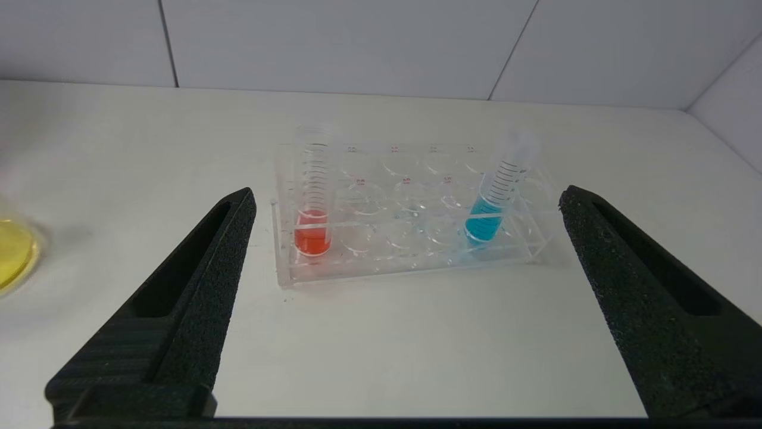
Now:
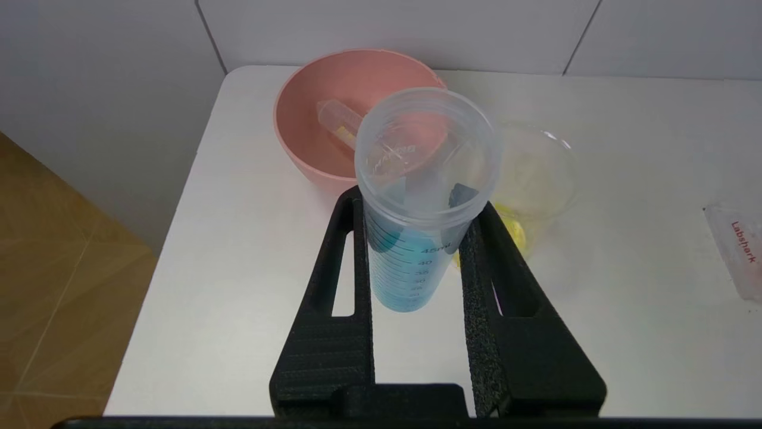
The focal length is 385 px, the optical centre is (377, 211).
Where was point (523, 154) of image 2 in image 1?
[85, 165]
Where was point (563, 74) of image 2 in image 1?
[174, 88]
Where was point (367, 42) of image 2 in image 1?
out of view
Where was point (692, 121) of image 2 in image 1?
[294, 129]
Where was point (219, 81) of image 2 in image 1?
out of view
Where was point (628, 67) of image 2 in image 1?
[240, 82]
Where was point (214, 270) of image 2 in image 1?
out of view
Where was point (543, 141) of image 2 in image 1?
[119, 152]
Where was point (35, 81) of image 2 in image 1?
out of view
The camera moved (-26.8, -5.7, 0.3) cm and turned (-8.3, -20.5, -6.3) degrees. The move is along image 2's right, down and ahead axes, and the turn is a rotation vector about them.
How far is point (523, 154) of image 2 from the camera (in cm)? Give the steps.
In image 1: (85, 165)
Lens distortion: small
Without the rotation = (85, 165) rotated by (8.3, 20.5, 6.3) degrees = (265, 99)
Shift in x = 265 − 523 = -258 px
Pixels from centre = 265 − 377 = -112 px
Depth = (focal length × move right − pixels from centre × move ahead) / shift = (385 × (-26.8) − (-112) × 0.3) / (-258) = (-10318 − (-33.6)) / (-258) = -10284.4 / (-258) = 39.9 cm
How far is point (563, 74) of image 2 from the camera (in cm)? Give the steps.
In image 1: (174, 88)
Lens distortion: small
Without the rotation = (174, 88) rotated by (8.3, 20.5, 6.3) degrees = (337, 26)
Shift in x = 337 − 563 = -226 px
Pixels from centre = 337 − 377 = -40 px
Depth = (focal length × move right − pixels from centre × move ahead) / shift = (385 × (-26.8) − (-40) × 0.3) / (-226) = (-10318 − (-12)) / (-226) = -10306 / (-226) = 45.6 cm
